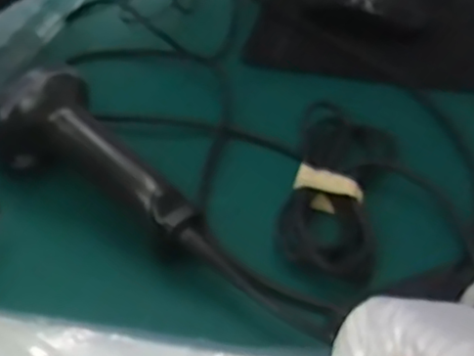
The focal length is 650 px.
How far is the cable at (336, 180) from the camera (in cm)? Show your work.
Edge pixels: (341, 108), (302, 267)
Real span ≈ 10.4 cm
Span in the image = √((341 − 302)² + (267 − 108)²) = 164 px
Distance from the camera = focal length × real span / span in the image = 650 × 10.4 / 164 = 41.2 cm
